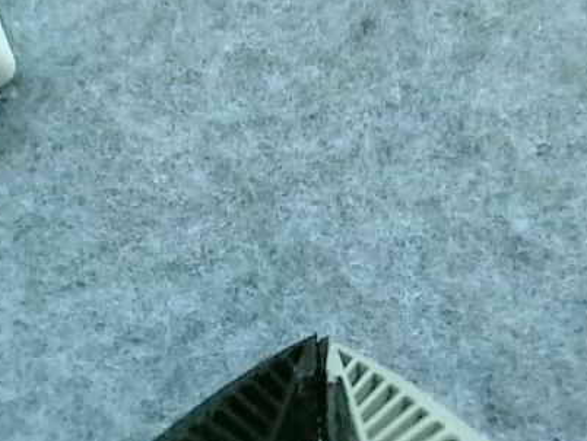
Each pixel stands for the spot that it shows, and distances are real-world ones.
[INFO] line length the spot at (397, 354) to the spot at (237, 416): 42 millimeters
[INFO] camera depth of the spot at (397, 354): 133 millimeters
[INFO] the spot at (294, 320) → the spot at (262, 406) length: 31 millimeters
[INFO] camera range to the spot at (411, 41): 142 millimeters
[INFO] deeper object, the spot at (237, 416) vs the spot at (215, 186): the spot at (215, 186)
